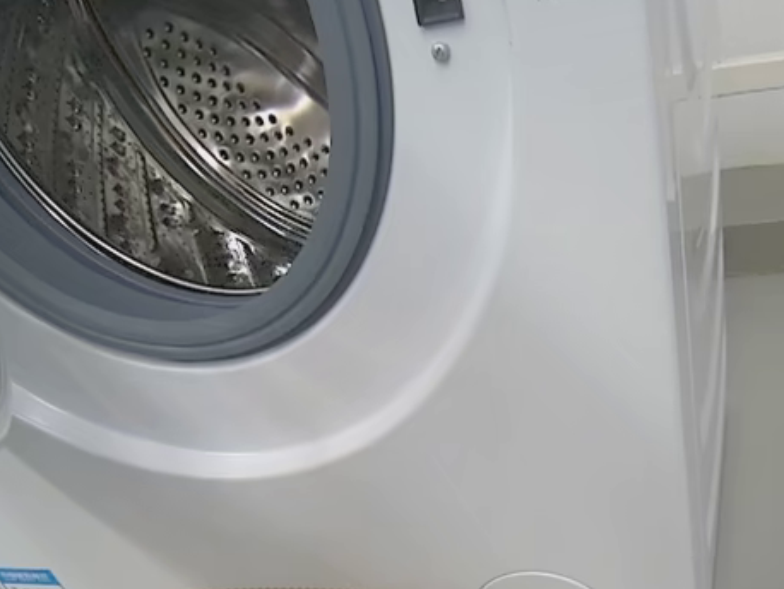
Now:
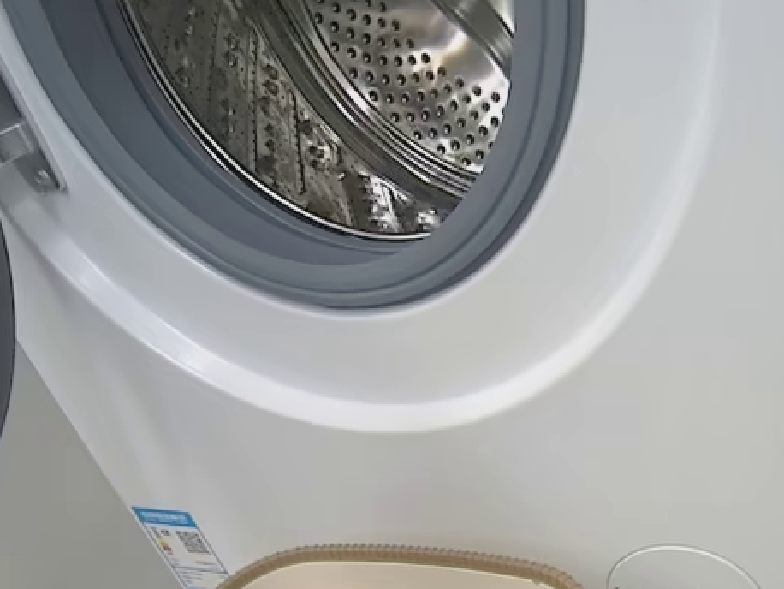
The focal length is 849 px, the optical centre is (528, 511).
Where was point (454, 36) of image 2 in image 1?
[299, 98]
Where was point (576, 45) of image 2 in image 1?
[387, 116]
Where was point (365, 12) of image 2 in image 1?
[209, 76]
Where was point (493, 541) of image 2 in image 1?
[358, 579]
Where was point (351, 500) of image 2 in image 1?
[215, 548]
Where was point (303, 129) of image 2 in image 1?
[154, 188]
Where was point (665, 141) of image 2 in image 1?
[477, 199]
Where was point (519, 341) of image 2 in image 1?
[364, 386]
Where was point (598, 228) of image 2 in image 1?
[426, 279]
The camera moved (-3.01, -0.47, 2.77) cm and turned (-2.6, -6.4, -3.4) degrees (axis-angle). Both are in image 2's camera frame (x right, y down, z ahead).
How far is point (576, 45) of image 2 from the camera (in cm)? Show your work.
Match in image 1: (387, 116)
Lens distortion: small
Without the rotation = (387, 116) rotated by (2.6, 6.4, 3.4) degrees = (506, 68)
Disparity in x = 506 - 576 = -70 px
Pixels from centre = 506 - 528 = -22 px
Depth = (focal length × move right - pixels from centre × move ahead) / disparity = (849 × (-3.01) - (-22) × 2.77) / (-70) = (-2555.49 - (-60.94)) / (-70) = -2494.55 / (-70) = 35.6 cm
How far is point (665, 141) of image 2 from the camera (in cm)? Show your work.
Match in image 1: (477, 199)
Lens distortion: small
Without the rotation = (477, 199) rotated by (2.6, 6.4, 3.4) degrees = (592, 155)
Disparity in x = 592 - 665 = -73 px
Pixels from centre = 592 - 528 = 64 px
Depth = (focal length × move right - pixels from centre × move ahead) / disparity = (849 × (-3.01) - 64 × 2.77) / (-73) = (-2555.49 - 177.28) / (-73) = -2732.77 / (-73) = 37.4 cm
